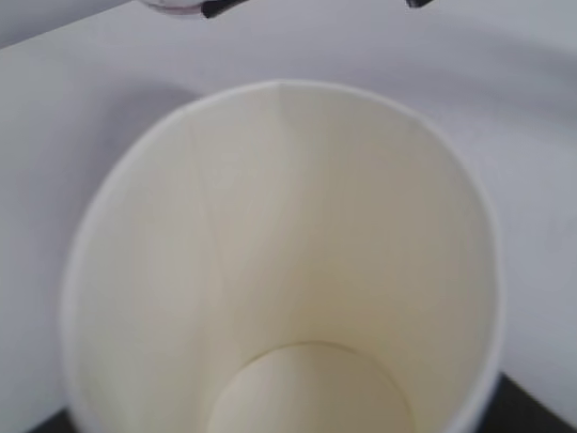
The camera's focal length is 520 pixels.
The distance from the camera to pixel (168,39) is 0.42 meters.
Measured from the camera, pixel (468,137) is 0.33 meters away.
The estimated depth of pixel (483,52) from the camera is 0.40 meters.
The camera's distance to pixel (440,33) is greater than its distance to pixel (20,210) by 0.14 meters.
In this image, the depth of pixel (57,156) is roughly 0.31 meters.
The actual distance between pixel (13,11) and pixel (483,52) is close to 0.36 meters.
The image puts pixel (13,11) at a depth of 0.41 meters.
